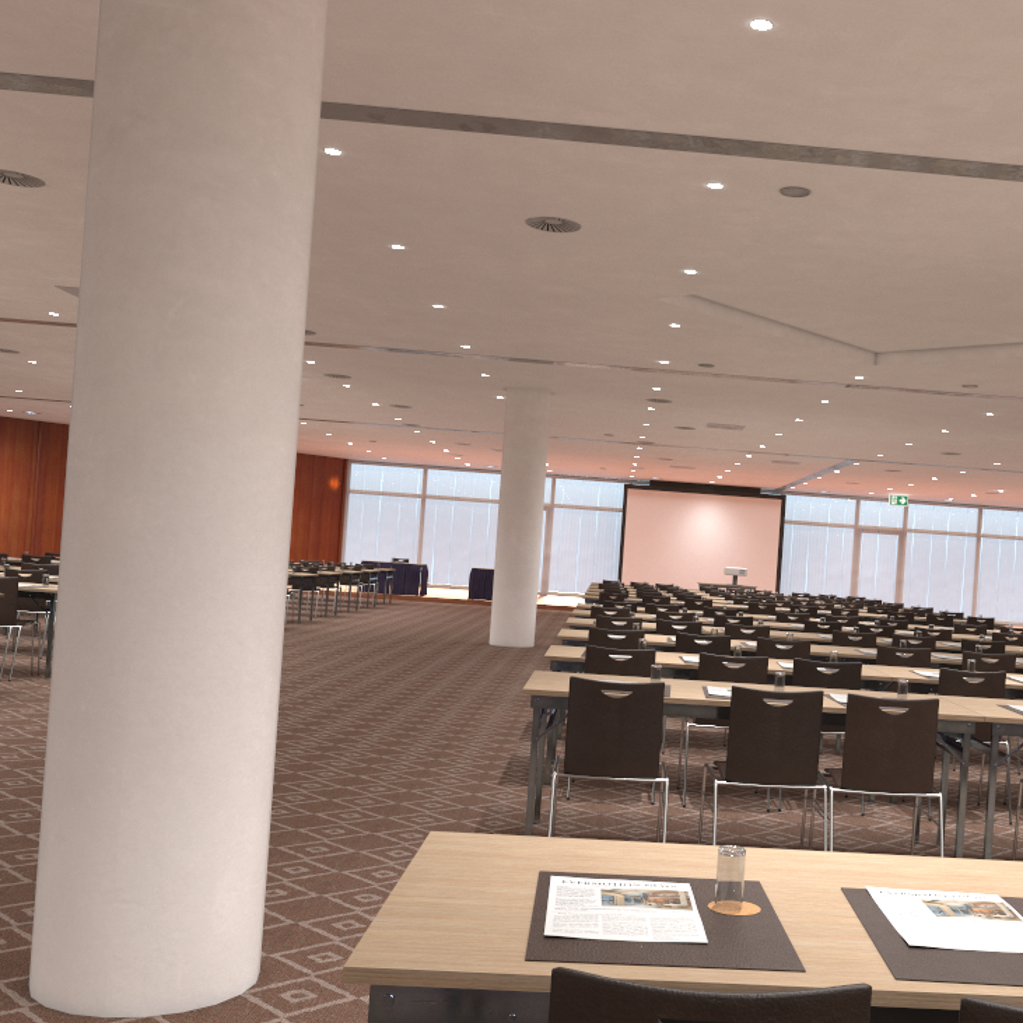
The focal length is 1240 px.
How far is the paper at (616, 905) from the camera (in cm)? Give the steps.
Edges: (547, 906), (698, 914)
Physical span ≈ 28.6 cm
Apparent span = sqrt((698 - 547)^2 + (914 - 906)^2) = 151 px
Depth = focal length * physical span / apparent span = 1240 * 28.6 / 151 = 234.9 cm
